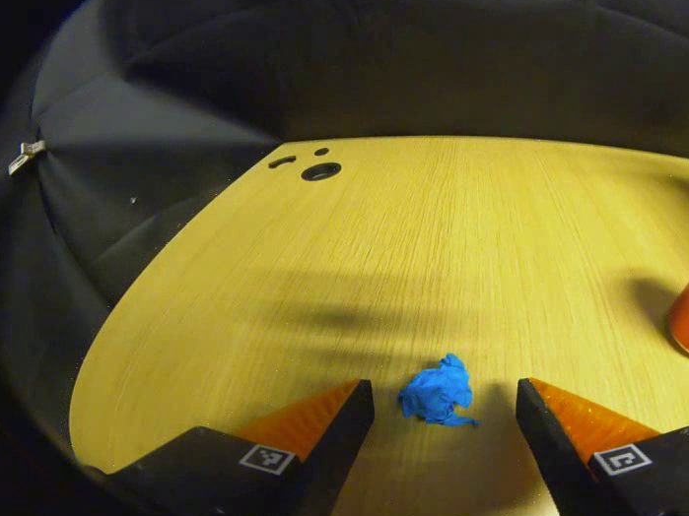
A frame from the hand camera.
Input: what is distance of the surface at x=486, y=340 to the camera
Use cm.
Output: It's roughly 17.2 cm from the lens.
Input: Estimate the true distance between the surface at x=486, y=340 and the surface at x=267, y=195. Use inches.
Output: That's roughly 12.7 in.
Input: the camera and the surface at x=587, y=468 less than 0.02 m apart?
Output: no
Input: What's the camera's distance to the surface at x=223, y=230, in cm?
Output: The depth is 34.6 cm.
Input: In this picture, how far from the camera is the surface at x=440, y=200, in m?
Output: Depth: 0.304 m.
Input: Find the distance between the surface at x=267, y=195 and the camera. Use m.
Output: 0.393 m, roughly.
